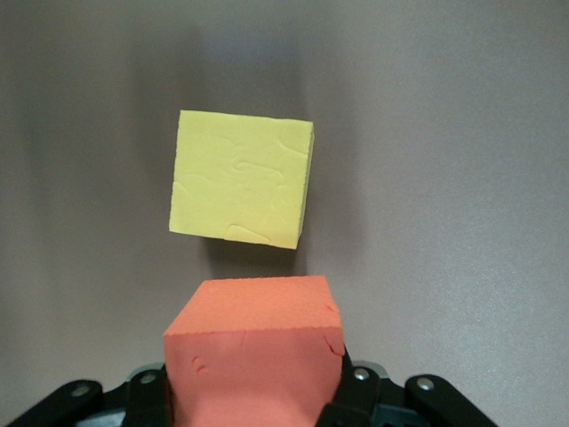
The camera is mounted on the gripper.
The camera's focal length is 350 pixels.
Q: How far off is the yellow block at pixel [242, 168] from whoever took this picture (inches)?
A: 6 in.
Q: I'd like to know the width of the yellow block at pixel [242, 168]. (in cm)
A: 6 cm.
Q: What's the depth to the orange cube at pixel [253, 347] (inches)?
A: 4 in.
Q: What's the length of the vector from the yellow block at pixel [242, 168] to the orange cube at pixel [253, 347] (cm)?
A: 8 cm.
